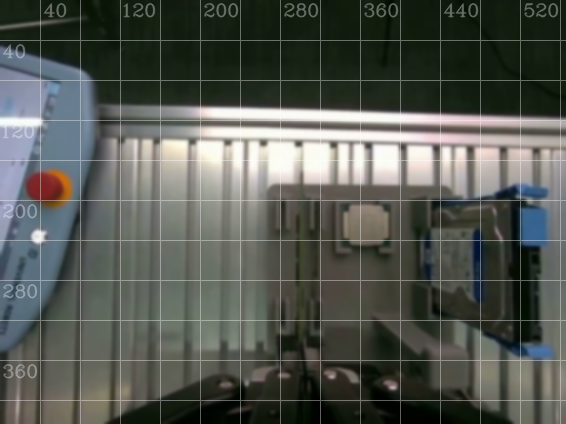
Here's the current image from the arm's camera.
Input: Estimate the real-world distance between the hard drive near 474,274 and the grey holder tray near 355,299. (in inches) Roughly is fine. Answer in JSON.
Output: {"answer_in": 5}
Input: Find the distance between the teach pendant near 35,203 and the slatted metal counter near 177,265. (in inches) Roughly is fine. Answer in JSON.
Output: {"answer_in": 6}
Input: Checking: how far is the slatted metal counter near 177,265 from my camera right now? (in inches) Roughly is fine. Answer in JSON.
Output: {"answer_in": 15}
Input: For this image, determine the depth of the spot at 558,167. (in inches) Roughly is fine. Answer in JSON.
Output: {"answer_in": 16}
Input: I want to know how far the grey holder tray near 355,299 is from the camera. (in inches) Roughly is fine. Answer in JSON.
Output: {"answer_in": 15}
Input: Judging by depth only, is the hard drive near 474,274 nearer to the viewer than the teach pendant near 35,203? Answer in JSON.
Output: {"answer": true}
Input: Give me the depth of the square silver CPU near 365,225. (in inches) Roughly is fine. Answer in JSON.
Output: {"answer_in": 15}
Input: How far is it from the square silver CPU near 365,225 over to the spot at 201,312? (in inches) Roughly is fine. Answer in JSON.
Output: {"answer_in": 8}
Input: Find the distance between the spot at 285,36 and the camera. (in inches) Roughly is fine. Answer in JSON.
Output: {"answer_in": 49}
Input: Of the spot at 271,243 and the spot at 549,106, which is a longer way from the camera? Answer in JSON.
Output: {"answer": "spot at 549,106"}
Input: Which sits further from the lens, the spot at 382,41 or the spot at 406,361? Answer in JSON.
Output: {"answer": "spot at 382,41"}
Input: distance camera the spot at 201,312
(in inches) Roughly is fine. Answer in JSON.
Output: {"answer_in": 15}
